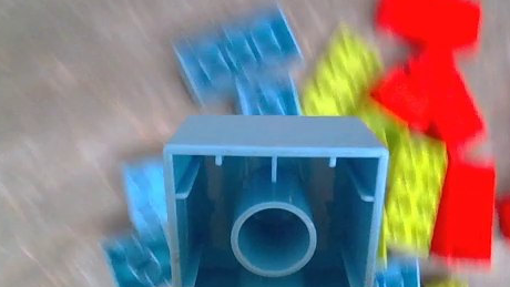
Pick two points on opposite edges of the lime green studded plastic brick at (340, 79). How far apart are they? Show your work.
Real size ≈ 3.4 cm
Endpoints: (317, 66), (365, 93)
Size in pixels = sqrt((365 - 317)^2 + (93 - 66)^2) = 55 px
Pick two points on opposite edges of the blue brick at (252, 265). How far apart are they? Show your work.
Real size ≈ 3.1 cm
Endpoints: (173, 265), (374, 265)
Size in pixels = 374 - 173 = 201 px
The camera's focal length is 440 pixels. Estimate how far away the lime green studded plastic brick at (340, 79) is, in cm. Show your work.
Distance from the camera = focal length * real size / size in pixels = 440 * 3.4 / 55 = 27.2 cm
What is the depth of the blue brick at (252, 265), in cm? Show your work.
Distance from the camera = focal length * real size / size in pixels = 440 * 3.1 / 201 = 6.8 cm
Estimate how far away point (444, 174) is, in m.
0.271
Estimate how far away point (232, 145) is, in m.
0.065
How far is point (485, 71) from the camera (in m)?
0.305
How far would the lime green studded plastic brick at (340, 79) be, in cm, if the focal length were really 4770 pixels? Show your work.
Distance from the camera = focal length * real size / size in pixels = 4770 * 3.4 / 55 = 294.9 cm
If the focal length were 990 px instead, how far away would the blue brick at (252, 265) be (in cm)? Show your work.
Distance from the camera = focal length * real size / size in pixels = 990 * 3.1 / 201 = 15.3 cm
